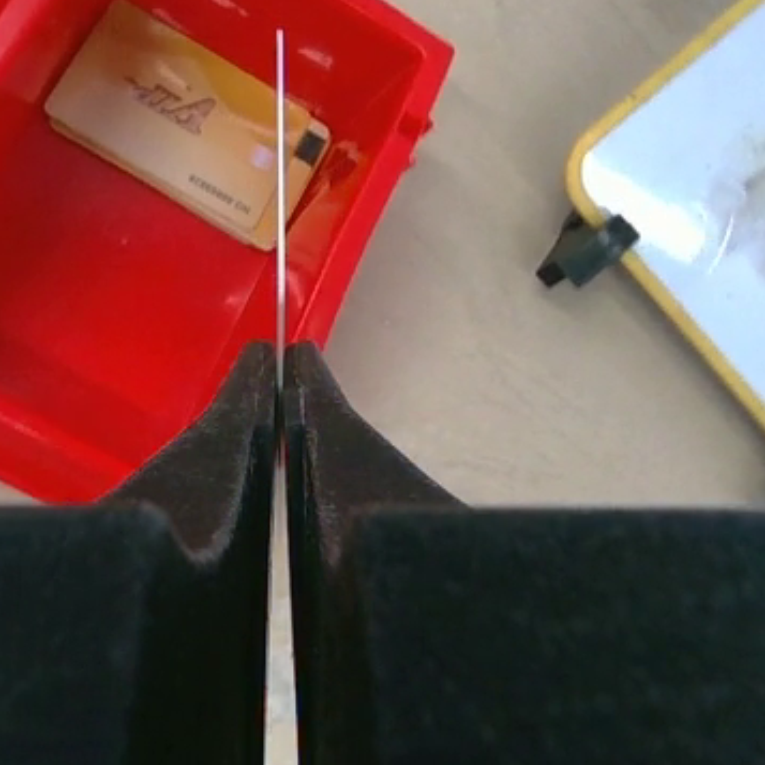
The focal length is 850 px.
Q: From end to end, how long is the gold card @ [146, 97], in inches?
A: About 3.2 inches.
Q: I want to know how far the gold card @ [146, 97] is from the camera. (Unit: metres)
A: Depth: 0.303 metres.
